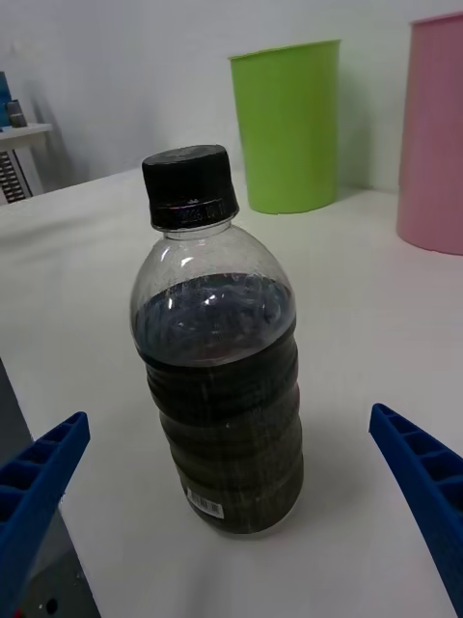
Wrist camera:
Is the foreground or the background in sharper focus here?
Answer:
The foreground is sharper, while the background looks a little soft.
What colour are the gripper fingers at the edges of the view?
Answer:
Dark blue
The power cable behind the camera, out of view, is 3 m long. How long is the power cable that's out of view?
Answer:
The power cable is 3 m long.
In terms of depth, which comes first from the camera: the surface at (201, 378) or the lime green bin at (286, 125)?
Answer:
The surface at (201, 378)
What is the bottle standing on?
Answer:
The bottle is standing on a white tabletop.
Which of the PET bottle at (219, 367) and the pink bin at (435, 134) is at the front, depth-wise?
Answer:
The PET bottle
